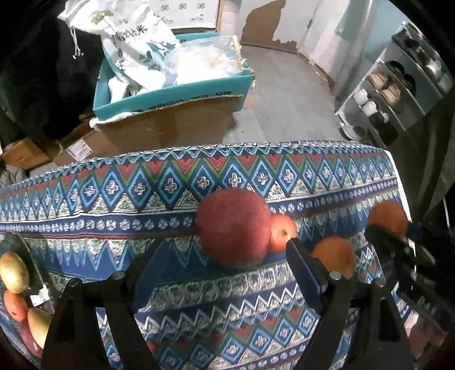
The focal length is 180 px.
Is the big red apple less than 2.8 cm wide?
no
Hey, how would you shift the big red apple @ (234, 226) so it ends up where the small orange-red fruit @ (281, 233) is? Use the camera's left/right, up/down and forward/back. Report lengths in cm.
right 5 cm, down 2 cm and forward 3 cm
